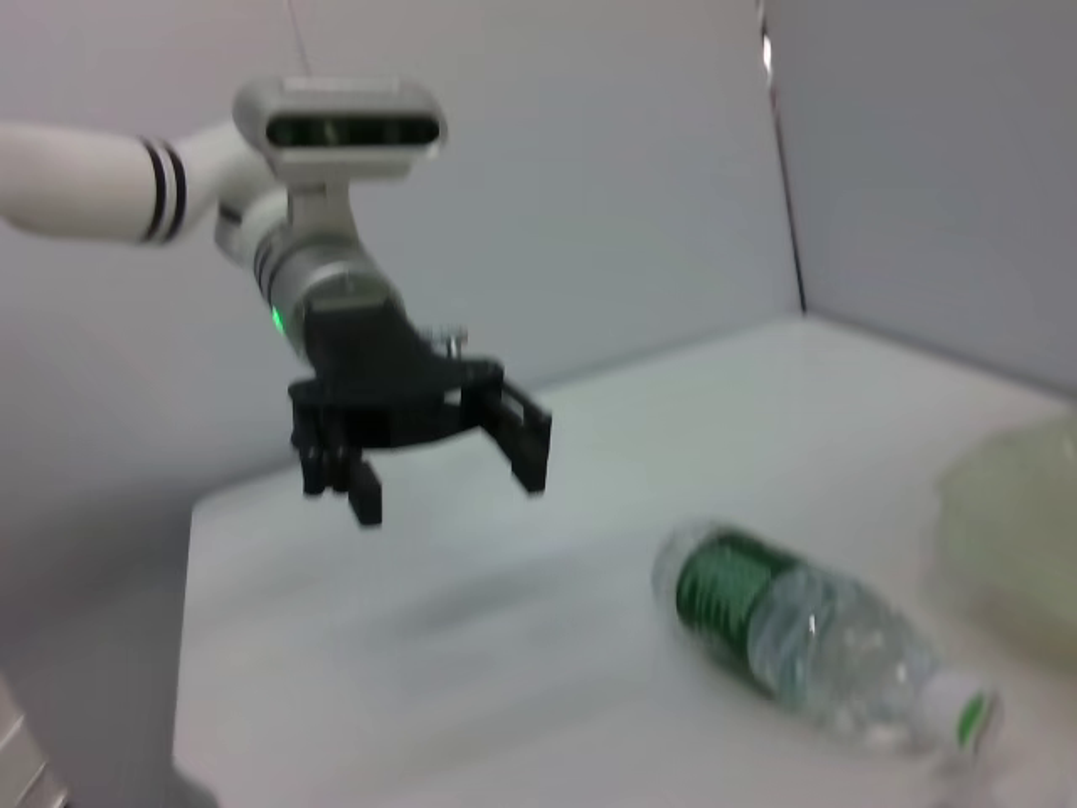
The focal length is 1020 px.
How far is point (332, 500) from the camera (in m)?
0.80
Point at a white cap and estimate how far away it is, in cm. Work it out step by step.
Pixel: (960, 711)
Opposite edges: (939, 745), (978, 680)
Size in pixels = sqrt((978 - 939)**2 + (745 - 680)**2) = 76 px
True size ~ 2.9 cm
Distance from the camera = focal length * true size / size in pixels = 1020 * 2.9 / 76 = 38.9 cm
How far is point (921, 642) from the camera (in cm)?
41.7
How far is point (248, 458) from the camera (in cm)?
88.5
